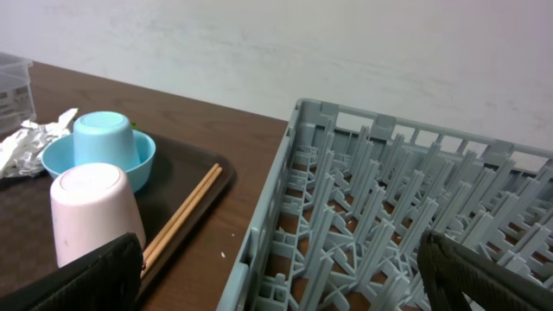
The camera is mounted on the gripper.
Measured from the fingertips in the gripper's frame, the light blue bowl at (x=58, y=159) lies 24.6 cm to the left, 6.5 cm down and 21.0 cm forward.
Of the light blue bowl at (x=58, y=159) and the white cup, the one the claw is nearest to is the white cup.
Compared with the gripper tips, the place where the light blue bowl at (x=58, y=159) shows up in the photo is higher.
